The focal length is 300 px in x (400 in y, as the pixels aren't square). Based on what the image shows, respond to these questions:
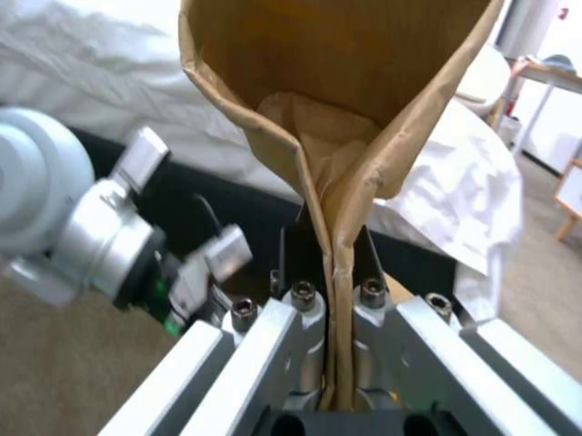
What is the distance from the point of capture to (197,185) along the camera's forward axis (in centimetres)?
62.4

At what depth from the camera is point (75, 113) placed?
587mm

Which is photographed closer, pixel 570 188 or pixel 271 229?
pixel 271 229

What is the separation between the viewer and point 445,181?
0.55 meters

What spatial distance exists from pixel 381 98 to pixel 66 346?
2.545 feet

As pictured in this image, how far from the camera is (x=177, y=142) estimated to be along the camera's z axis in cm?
59.4

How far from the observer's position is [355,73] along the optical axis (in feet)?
0.56

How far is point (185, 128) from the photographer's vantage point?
1.899 ft

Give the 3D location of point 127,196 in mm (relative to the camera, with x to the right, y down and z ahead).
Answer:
(-166, -17, 294)

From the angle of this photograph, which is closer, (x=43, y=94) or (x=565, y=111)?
(x=43, y=94)

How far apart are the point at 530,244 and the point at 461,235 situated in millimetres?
1551

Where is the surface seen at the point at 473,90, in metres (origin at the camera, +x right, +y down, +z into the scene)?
(1.503, -0.800, 2.414)

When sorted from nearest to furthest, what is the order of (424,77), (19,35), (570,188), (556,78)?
(424,77)
(19,35)
(570,188)
(556,78)

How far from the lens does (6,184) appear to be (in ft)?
0.78

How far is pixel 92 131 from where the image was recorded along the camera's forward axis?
0.60 m

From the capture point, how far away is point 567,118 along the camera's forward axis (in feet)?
10.15

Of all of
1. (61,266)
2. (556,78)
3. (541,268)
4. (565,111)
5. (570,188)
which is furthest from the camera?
(565,111)

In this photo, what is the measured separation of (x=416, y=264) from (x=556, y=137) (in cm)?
375.1

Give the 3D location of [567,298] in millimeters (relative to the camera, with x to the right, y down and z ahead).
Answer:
(1276, 275, 1357)

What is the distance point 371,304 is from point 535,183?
3549mm

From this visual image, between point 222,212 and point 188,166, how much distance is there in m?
0.10

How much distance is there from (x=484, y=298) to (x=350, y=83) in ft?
1.89

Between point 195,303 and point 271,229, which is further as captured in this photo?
point 271,229
